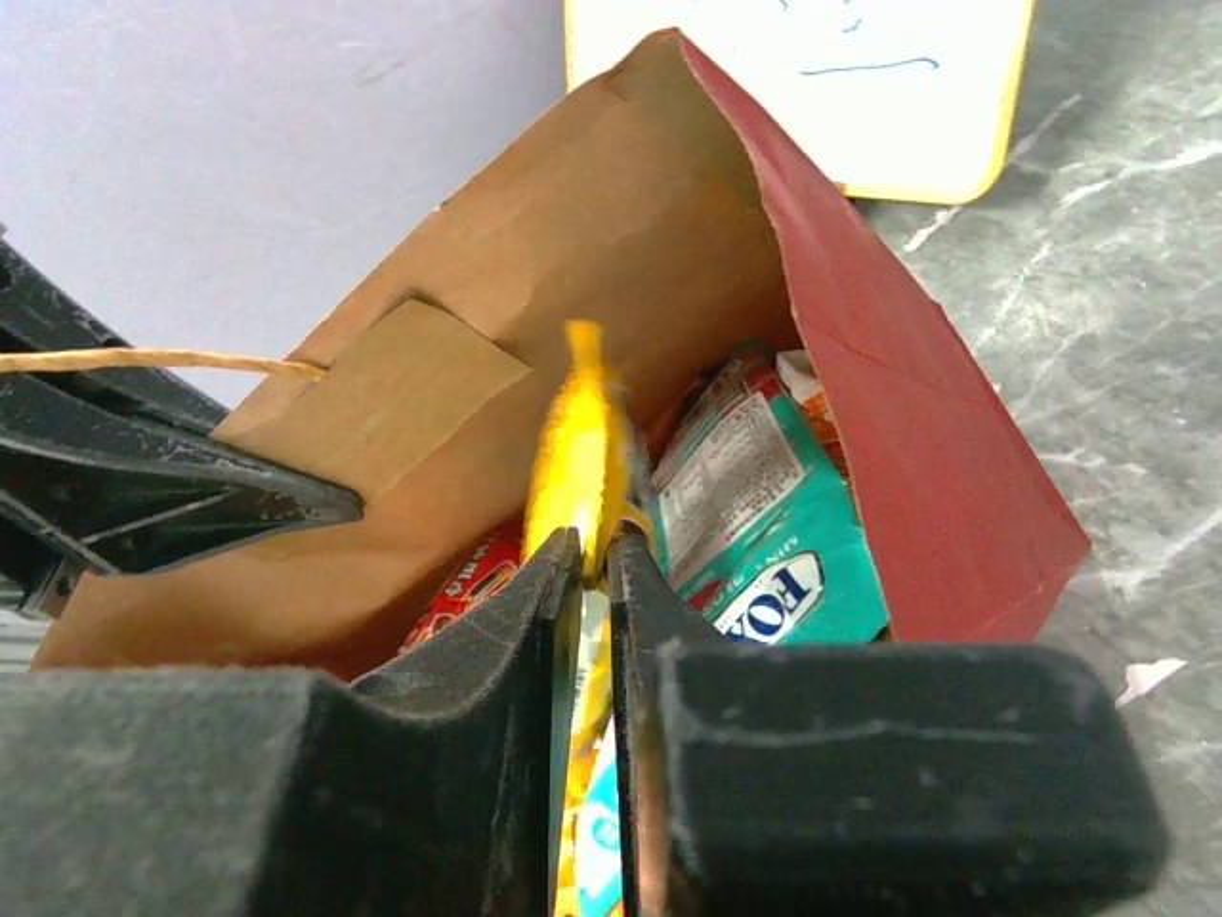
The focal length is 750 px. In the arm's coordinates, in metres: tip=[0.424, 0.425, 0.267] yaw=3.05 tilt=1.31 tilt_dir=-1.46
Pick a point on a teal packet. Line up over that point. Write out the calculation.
Teal packet: at (760, 535)
Where the gripper would land: (609, 537)
Error right in the image ≈ 0.008 m
Error up in the image ≈ 0.010 m
Image right, in the arm's axes = (cos(yaw), sin(yaw)) = (cos(3.05), sin(3.05)) = (-0.996, 0.091)
Image up, in the arm's axes = (-sin(yaw), cos(yaw)) = (-0.091, -0.996)
Move = error right × image right + error up × image up = 0.008 × (-0.996, 0.091) + 0.010 × (-0.091, -0.996) = (-0.009, -0.009) m
New position = tip + move = (0.424, 0.425) + (-0.009, -0.009) = (0.415, 0.416) m
Distance to move = √((-0.009)² + (-0.009)²) = 0.013 m
Lined up before moving (within 0.02 m)? 0.013 < 0.02, so yes
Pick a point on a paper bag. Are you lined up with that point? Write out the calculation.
Paper bag: at (655, 211)
Where the gripper would land: (609, 537)
Error right in the image ≈ 0.008 m
Error up in the image ≈ 0.079 m
Image right, in the arm's axes = (cos(yaw), sin(yaw)) = (cos(3.05), sin(3.05)) = (-0.996, 0.091)
Image up, in the arm's axes = (-sin(yaw), cos(yaw)) = (-0.091, -0.996)
Move = error right × image right + error up × image up = 0.008 × (-0.996, 0.091) + 0.079 × (-0.091, -0.996) = (-0.015, -0.078) m
New position = tip + move = (0.424, 0.425) + (-0.015, -0.078) = (0.409, 0.347) m
Distance to move = √((-0.015)² + (-0.078)²) = 0.079 m
Lined up (within 0.02 m)? 0.079 ≥ 0.02, so no
